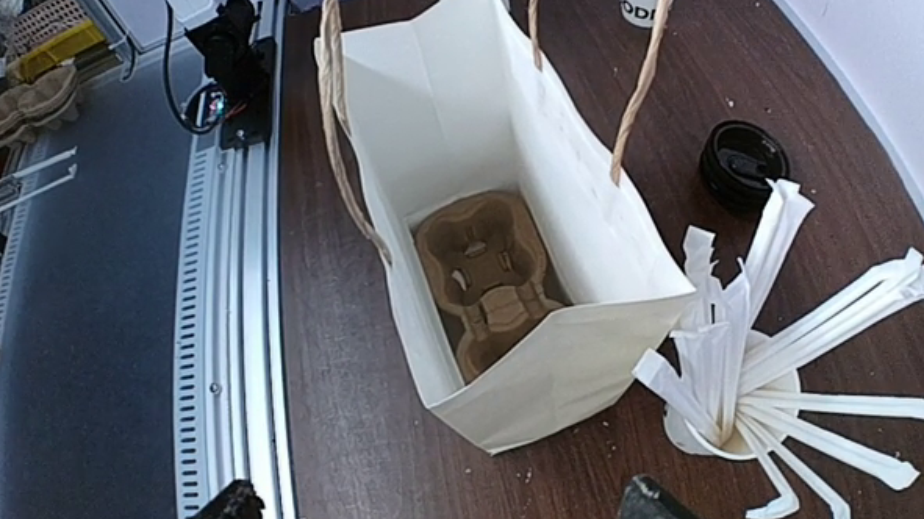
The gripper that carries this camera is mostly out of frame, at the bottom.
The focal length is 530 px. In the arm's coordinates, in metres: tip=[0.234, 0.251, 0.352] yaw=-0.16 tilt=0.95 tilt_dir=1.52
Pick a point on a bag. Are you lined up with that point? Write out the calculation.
Bag: pixel (447, 100)
Going straight down, the gripper lands at: (508, 509)
Error right in the image ≈ -0.013 m
Error up in the image ≈ 0.242 m
Image right, in the arm's axes = (cos(yaw), sin(yaw)) = (cos(-0.16), sin(-0.16)) = (0.987, -0.159)
Image up, in the arm's axes = (-sin(yaw), cos(yaw)) = (0.159, 0.987)
Move = error right * image right + error up * image up = -0.013 * (0.987, -0.159) + 0.242 * (0.159, 0.987) = (0.026, 0.241) m
Target = tip + move = (0.234, 0.251) + (0.026, 0.241) = (0.260, 0.492) m
Distance to move = sqrt(0.026^2 + 0.241^2) = 0.242 m
Lined up (within 0.02 m)? 0.242 >= 0.02, so no
